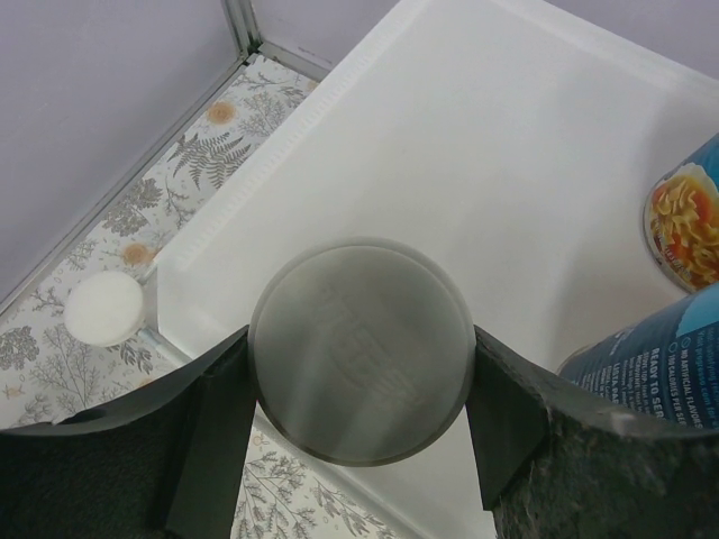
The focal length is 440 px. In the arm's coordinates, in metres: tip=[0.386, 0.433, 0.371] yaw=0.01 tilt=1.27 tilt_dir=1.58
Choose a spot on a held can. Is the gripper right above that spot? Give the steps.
Held can: at (360, 348)
Going straight down, the gripper lands at: (361, 329)
Offset right in the image ≈ 0.000 m
Offset up in the image ≈ -0.011 m
Image right, in the arm's axes = (cos(yaw), sin(yaw)) = (cos(0.01), sin(0.01)) = (1.000, 0.010)
Image up, in the arm's axes = (-sin(yaw), cos(yaw)) = (-0.010, 1.000)
Move = offset right * image right + offset up * image up = 0.000 * (1.000, 0.010) + (-0.011) * (-0.010, 1.000) = (0.000, -0.011) m
Goal = tip + move = (0.386, 0.433) + (0.000, -0.011) = (0.386, 0.422) m
Length of the move = sqrt(0.000^2 + (-0.011)^2) = 0.011 m
Lined up (within 0.02 m)? 0.011 < 0.02, so yes
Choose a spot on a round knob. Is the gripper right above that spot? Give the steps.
Round knob: at (103, 309)
Going straight down, the gripper lands at: (361, 329)
Offset right in the image ≈ -0.119 m
Offset up in the image ≈ 0.021 m
Image right, in the arm's axes = (cos(yaw), sin(yaw)) = (cos(0.01), sin(0.01)) = (1.000, 0.010)
Image up, in the arm's axes = (-sin(yaw), cos(yaw)) = (-0.010, 1.000)
Move = offset right * image right + offset up * image up = -0.119 * (1.000, 0.010) + 0.021 * (-0.010, 1.000) = (-0.119, 0.020) m
Goal = tip + move = (0.386, 0.433) + (-0.119, 0.020) = (0.267, 0.453) m
Length of the move = sqrt((-0.119)^2 + 0.020^2) = 0.121 m
Lined up (within 0.02 m)? 0.121 >= 0.02, so no
